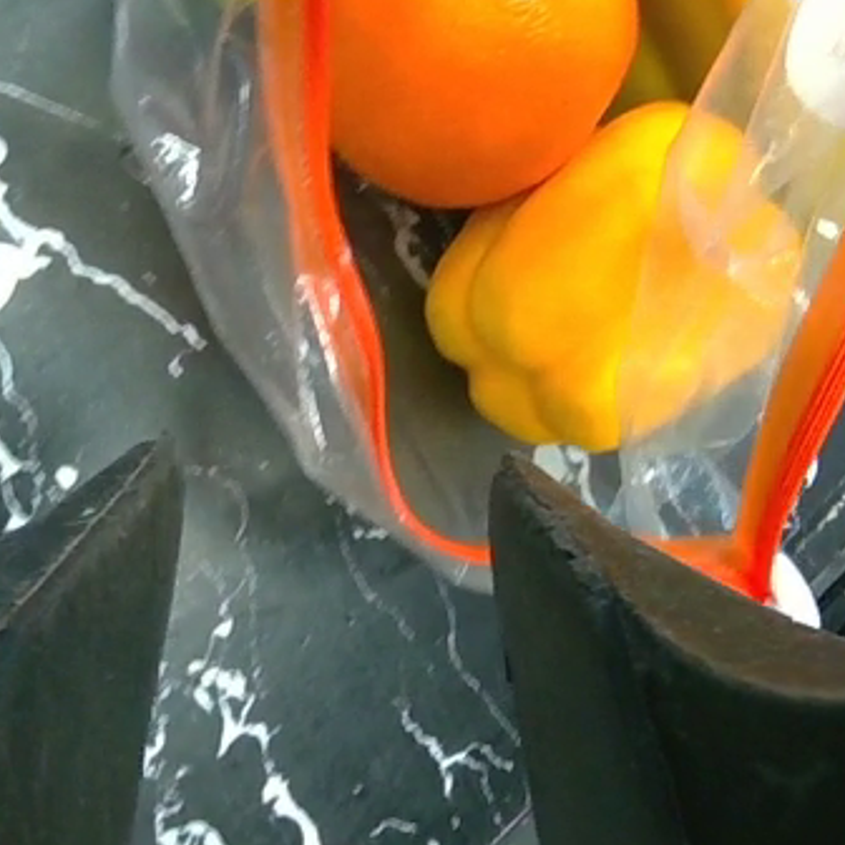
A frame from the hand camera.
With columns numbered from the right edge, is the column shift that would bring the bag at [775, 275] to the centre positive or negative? Positive
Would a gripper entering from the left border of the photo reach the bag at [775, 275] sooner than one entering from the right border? No
